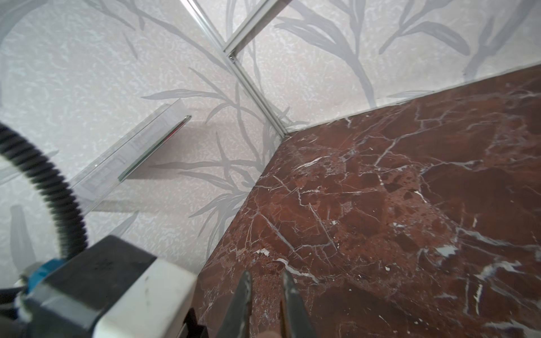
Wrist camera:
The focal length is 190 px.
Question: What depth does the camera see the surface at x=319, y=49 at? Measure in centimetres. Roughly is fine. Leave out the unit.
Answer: 56

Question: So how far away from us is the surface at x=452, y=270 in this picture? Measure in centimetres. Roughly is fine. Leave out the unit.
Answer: 24

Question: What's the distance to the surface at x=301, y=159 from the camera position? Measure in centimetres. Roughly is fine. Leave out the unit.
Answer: 64

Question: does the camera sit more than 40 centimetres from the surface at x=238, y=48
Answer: yes

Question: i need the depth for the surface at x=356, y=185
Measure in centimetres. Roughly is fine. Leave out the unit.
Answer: 43

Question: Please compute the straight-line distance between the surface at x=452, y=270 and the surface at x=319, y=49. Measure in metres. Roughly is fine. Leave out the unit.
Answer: 0.56

